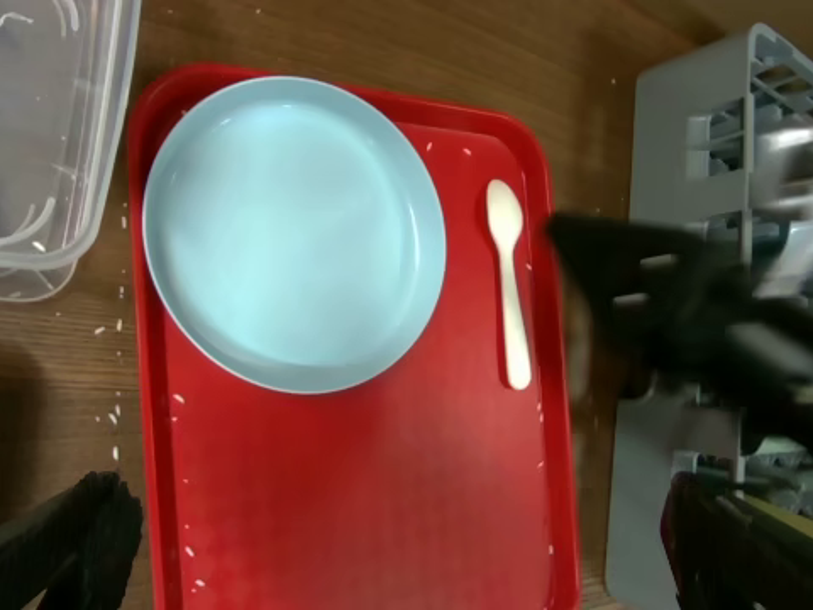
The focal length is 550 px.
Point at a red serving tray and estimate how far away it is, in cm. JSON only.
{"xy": [371, 497], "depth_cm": 35.1}
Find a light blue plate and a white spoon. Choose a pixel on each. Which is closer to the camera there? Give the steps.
Light blue plate: pixel (295, 222), depth ≈ 33.1 cm
White spoon: pixel (503, 205), depth ≈ 41.2 cm
Comparison: 33.1 < 41.2
Answer: light blue plate
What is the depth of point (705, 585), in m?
0.08
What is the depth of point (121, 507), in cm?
9.1
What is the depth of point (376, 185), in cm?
35.8
